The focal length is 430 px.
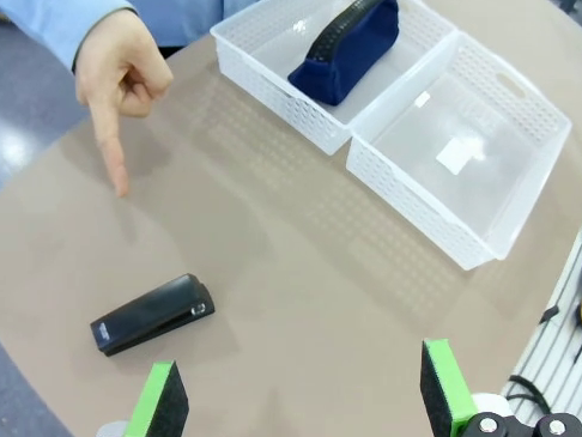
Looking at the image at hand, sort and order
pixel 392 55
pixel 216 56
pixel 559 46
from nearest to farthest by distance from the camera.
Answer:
pixel 216 56
pixel 392 55
pixel 559 46

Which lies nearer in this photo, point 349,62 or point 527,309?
point 527,309

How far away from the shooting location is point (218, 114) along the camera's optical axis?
532 millimetres

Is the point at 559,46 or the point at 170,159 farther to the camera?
the point at 559,46

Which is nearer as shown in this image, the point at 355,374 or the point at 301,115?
the point at 355,374

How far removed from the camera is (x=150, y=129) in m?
0.510

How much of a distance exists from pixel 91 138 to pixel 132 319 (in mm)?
249

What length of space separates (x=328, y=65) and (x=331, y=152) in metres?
0.106

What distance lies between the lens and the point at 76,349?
39.1cm

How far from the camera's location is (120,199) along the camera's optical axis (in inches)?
18.36

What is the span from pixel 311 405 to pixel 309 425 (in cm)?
2.1

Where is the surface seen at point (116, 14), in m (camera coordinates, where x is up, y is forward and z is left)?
(0.188, 0.348, 0.156)

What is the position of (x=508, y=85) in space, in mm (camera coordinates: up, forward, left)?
(197, 569, -320)

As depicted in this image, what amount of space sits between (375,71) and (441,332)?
371 mm

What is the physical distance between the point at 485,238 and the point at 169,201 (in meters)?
0.381

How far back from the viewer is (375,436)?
1.305 ft

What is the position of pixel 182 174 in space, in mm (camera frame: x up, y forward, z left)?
(52, 490, 124)

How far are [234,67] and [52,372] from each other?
16.29 inches

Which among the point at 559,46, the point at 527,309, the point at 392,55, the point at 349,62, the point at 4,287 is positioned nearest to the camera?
the point at 4,287

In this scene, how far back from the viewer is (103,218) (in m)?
0.454

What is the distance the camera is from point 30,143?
5.009 feet

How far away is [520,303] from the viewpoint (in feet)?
1.585

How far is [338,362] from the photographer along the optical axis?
0.425 metres
